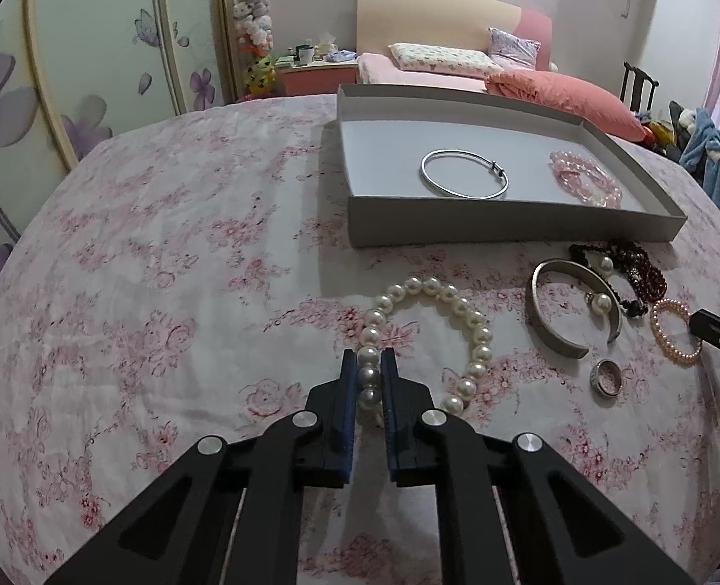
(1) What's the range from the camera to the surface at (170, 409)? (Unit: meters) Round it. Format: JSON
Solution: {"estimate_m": 0.11}
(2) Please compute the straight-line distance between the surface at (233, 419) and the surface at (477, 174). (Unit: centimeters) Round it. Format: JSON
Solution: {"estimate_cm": 23}
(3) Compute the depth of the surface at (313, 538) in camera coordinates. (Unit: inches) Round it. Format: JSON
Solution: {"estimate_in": 3}
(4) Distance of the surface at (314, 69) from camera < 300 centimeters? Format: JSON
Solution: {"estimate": true}
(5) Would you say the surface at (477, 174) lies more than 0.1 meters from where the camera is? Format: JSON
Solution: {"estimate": true}
